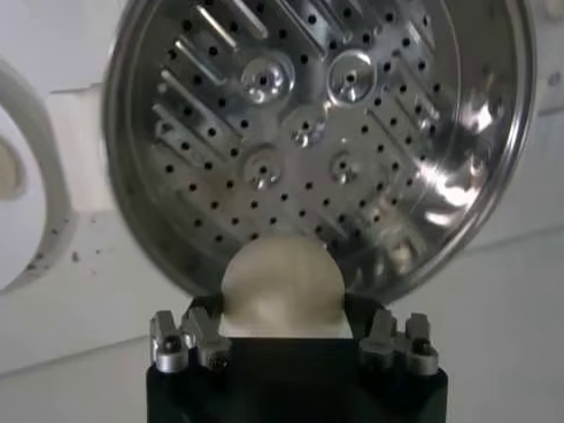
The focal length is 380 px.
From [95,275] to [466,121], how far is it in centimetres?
46.3

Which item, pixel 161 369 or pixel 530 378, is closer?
pixel 161 369

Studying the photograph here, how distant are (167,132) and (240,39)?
0.294 ft

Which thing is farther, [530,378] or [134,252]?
[134,252]

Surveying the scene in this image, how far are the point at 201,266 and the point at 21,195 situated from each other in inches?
9.92

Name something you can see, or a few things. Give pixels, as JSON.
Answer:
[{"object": "baozi", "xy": [282, 286]}]

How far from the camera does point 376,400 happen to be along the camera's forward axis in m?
0.133

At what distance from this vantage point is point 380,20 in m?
0.297

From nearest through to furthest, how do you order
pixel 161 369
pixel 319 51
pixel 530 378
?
pixel 161 369 < pixel 319 51 < pixel 530 378

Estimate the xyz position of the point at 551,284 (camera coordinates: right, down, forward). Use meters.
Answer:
(0.371, 0.100, 0.535)

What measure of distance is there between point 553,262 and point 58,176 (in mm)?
684

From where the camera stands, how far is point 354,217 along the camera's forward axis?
1.192ft

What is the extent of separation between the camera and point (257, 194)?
1.106 ft

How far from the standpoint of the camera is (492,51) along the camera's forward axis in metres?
0.292

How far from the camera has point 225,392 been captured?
0.436 feet

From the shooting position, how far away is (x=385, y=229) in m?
0.369

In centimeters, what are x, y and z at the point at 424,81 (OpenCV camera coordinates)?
(11.9, -10.9, 32.5)

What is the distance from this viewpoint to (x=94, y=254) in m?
0.480
